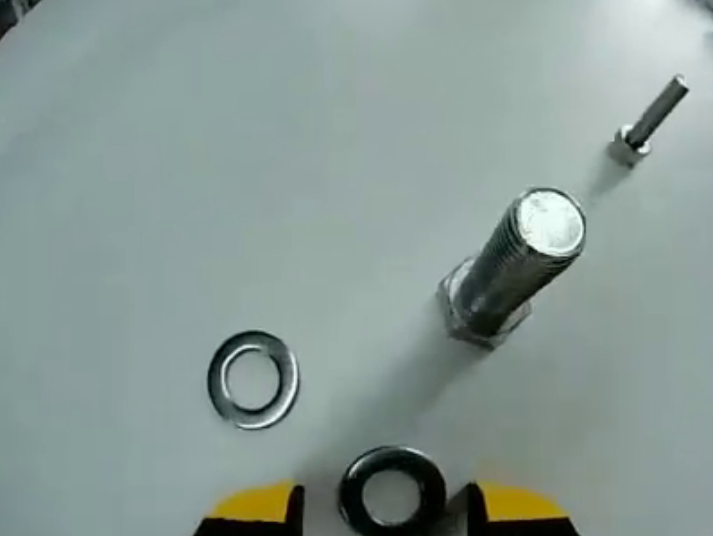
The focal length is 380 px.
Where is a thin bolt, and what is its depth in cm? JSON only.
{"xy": [669, 99], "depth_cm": 10.5}
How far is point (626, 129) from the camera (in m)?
0.14
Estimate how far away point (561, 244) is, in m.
0.07
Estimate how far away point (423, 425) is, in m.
0.13
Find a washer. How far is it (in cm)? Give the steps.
Location: (251, 341)
Endpoints: (254, 332), (254, 429)
Size in pixels = 429 − 332 = 97 px
Physical size ≈ 3.6 cm
Depth = focal length × physical size ÷ size in pixels = 380 × 3.6 ÷ 97 = 14.1 cm
